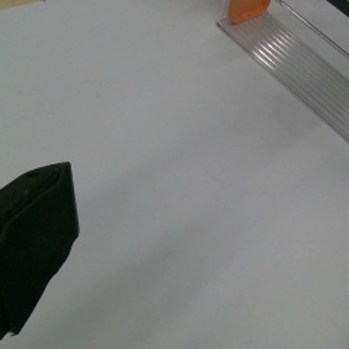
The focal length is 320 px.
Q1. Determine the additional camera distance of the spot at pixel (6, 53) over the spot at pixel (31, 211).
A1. About 23.7 centimeters

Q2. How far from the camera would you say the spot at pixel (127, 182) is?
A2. About 25.9 centimeters

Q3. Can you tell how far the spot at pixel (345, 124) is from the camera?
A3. About 34.0 centimeters

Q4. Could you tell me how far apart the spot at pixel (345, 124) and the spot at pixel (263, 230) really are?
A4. About 17.9 centimeters

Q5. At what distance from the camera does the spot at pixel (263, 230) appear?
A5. About 25.6 centimeters

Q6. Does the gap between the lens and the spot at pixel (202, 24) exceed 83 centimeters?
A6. No

